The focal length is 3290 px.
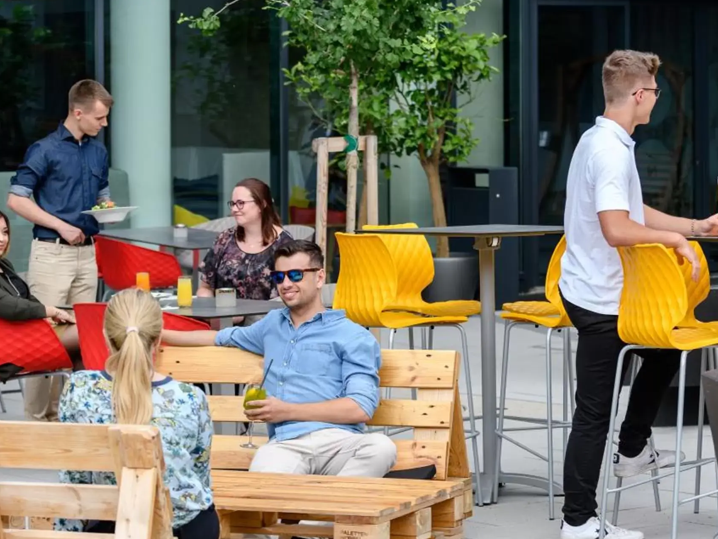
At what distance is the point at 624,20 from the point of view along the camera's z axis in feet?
100

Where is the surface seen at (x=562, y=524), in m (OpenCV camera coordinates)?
(0.81, 1.02, 13.13)

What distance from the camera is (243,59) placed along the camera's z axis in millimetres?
26916

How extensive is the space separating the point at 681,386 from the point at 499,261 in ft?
52.7

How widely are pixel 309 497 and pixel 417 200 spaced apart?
58.6 ft

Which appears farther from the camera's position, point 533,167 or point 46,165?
point 533,167

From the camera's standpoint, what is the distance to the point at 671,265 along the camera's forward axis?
12264mm

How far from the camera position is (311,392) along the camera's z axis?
12.0 meters

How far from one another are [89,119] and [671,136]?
1456 cm

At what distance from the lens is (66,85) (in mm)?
25528

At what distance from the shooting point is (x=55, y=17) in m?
25.3

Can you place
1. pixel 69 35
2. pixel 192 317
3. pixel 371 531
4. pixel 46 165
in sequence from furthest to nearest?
pixel 69 35, pixel 46 165, pixel 192 317, pixel 371 531

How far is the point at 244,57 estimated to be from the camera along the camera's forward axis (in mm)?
26916

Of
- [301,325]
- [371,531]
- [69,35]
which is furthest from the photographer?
[69,35]

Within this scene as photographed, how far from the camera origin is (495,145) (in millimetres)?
29542

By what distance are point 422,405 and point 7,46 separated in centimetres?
1343

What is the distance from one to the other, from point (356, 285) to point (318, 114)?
10.1 meters

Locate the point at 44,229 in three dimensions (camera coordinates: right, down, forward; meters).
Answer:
(-1.73, -0.22, 18.06)

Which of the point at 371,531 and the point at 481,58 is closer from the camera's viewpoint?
the point at 371,531

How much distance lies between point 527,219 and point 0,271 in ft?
45.9

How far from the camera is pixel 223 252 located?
15.8m

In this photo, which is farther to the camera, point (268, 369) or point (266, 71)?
point (266, 71)

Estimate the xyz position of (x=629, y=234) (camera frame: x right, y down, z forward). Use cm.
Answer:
(102, -13, 1240)
